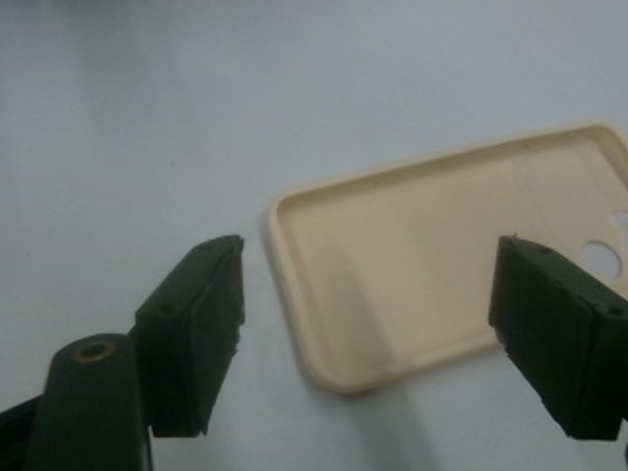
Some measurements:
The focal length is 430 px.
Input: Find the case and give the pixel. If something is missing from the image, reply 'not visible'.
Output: [464, 258]
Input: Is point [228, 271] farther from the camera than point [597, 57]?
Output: no
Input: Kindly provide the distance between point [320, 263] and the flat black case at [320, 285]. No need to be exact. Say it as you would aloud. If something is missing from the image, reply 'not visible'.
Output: not visible
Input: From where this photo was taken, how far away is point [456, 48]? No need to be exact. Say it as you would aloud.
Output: two hundred thirty millimetres
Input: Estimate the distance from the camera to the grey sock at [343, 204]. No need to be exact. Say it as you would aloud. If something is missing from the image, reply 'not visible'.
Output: not visible
